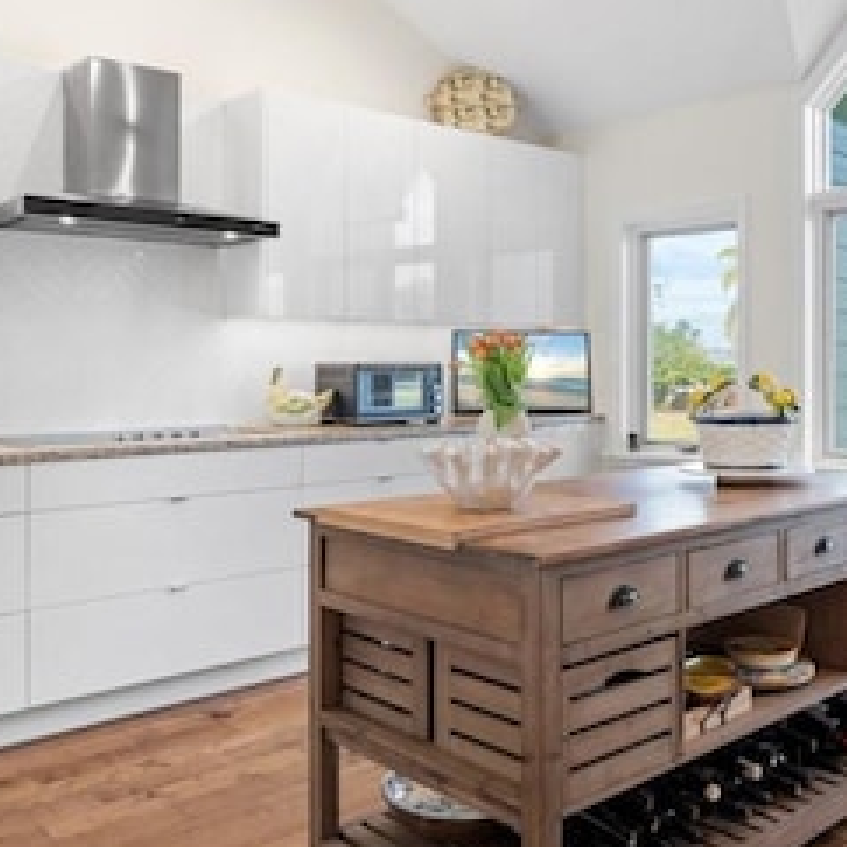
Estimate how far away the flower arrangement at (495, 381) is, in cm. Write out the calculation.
Edges: (500, 330), (500, 432)
Physical size ≈ 21.7 cm
Size in the image = 432 - 330 = 102 px
Focal length ≈ 1010 px
Distance = focal length · physical size / size in the image = 1010 · 21.7 / 102 = 214.9 cm
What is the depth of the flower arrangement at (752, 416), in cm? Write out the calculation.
Edges: (689, 411), (801, 411)
Physical size ≈ 29.8 cm
Size in the image = 801 - 689 = 112 px
Distance = focal length · physical size / size in the image = 1010 · 29.8 / 112 = 268.7 cm
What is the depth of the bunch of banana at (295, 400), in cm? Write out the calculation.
Edges: (266, 396), (332, 396)
Physical size ≈ 28.8 cm
Size in the image = 332 - 266 = 66 px
Distance = focal length · physical size / size in the image = 1010 · 28.8 / 66 = 440.7 cm
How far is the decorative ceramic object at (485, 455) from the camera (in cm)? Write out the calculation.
Edges: (453, 504), (548, 440)
Physical size ≈ 23.7 cm
Size in the image = √((548 - 453)² + (504 - 440)²) = 115 px
Distance = focal length · physical size / size in the image = 1010 · 23.7 / 115 = 208.1 cm
